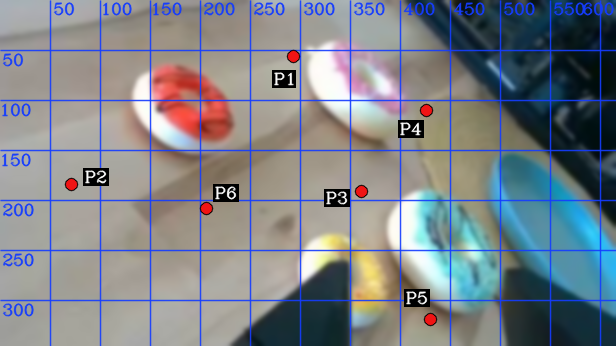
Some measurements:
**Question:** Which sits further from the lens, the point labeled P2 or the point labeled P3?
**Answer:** point labeled P3

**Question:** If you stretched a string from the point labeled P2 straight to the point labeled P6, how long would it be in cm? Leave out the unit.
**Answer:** 6.0

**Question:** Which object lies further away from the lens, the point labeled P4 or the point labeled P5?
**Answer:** point labeled P4

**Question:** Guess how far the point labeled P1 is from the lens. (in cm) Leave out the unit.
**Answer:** 44.2

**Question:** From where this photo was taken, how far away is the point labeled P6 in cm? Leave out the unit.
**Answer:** 28.5

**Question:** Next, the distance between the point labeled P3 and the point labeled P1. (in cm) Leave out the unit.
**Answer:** 13.3

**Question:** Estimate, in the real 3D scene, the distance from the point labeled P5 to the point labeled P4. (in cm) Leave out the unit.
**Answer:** 27.3

